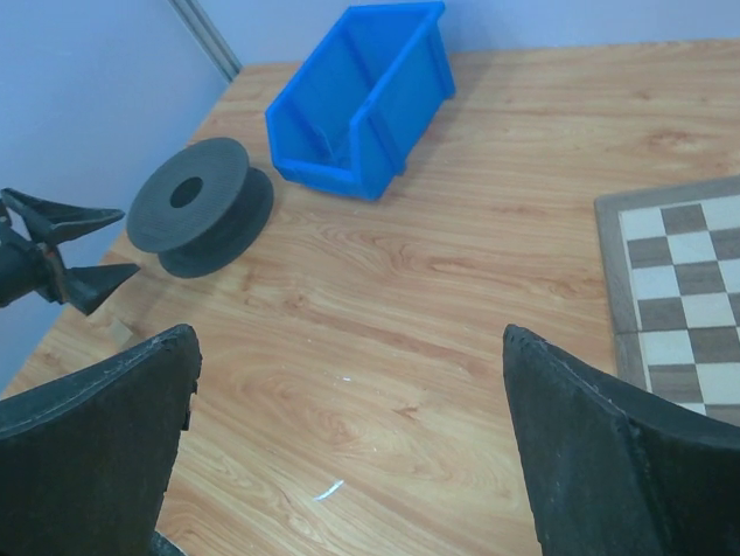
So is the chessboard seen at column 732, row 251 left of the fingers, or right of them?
It's right for the chessboard seen at column 732, row 251.

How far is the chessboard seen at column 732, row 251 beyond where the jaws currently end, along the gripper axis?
18.8 cm from the fingertips.

